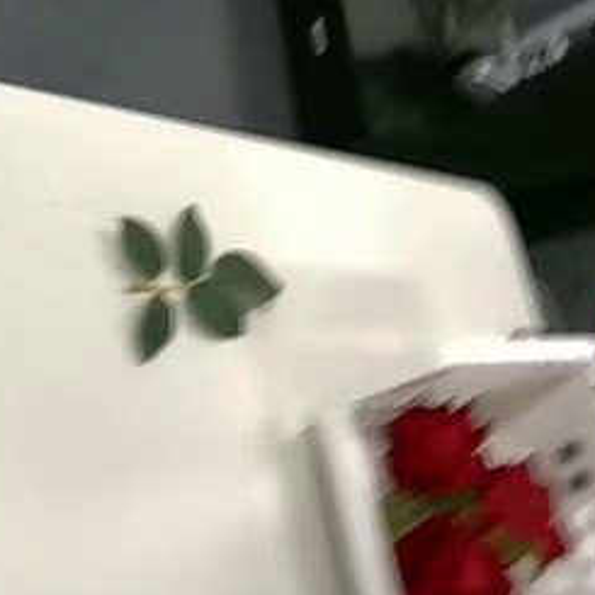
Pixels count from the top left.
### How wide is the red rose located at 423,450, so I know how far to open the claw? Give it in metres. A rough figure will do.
0.06

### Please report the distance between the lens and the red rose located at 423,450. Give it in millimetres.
678

